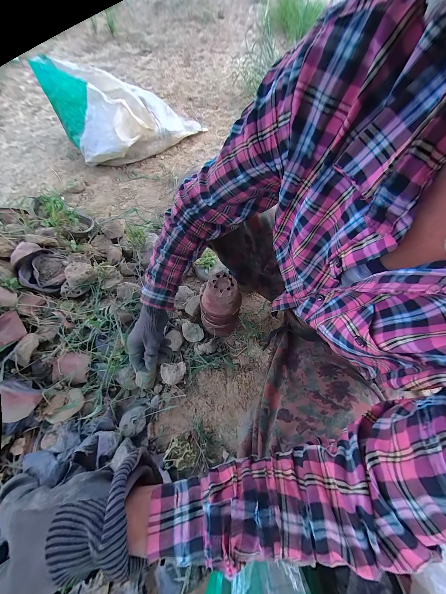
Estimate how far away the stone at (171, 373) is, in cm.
56.6
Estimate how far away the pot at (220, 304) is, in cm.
55.9
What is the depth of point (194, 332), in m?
0.59
